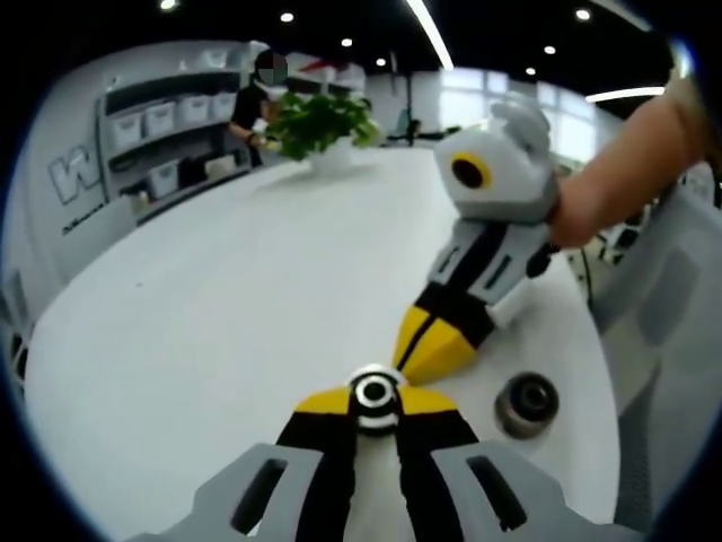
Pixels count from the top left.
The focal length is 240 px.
Looking at this photo, is point <339, 325> farther from the camera than point <458, 101>?
Answer:
No.
Looking at this photo, is point <262, 386> farther from the camera than point <305, 325>?
Answer:
No.
Looking at this photo, is point <477, 133> farther from the camera than point <298, 305>?
Answer:
No.
I'd like the distance from the camera to point <182, 353>. Measure in cm. No need to be exact.
Answer:
~16 cm.
Measure how far point <458, 101> and point <298, 305> are from each other. Measure in cm. No need to be exact.
Answer:
~511 cm.
